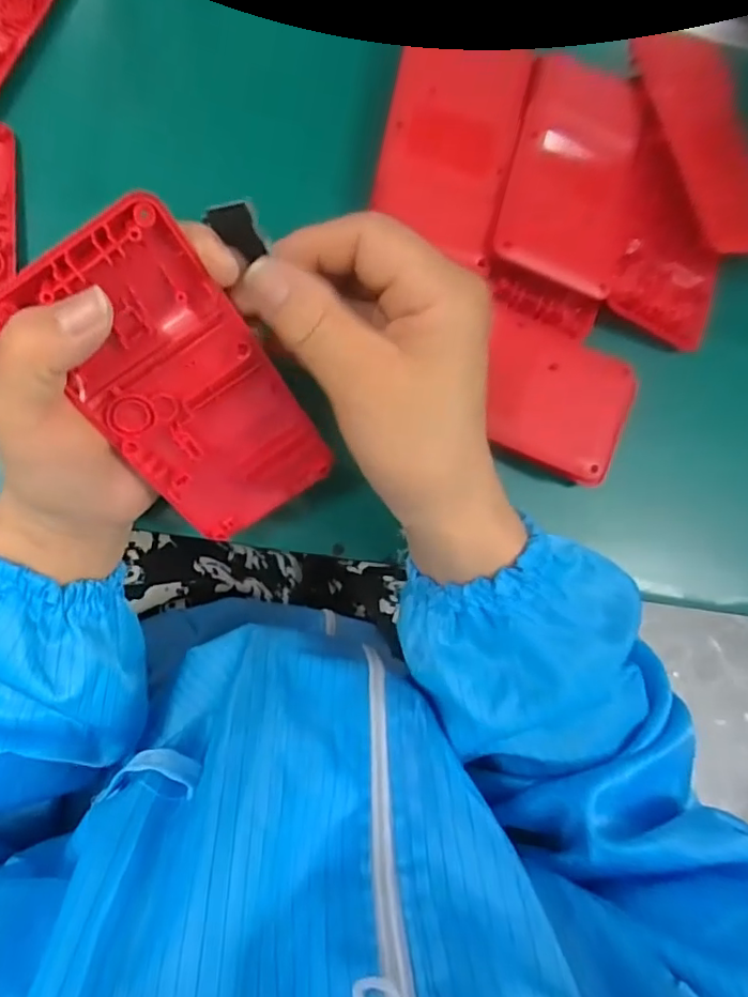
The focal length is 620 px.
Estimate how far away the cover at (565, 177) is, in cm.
29.5
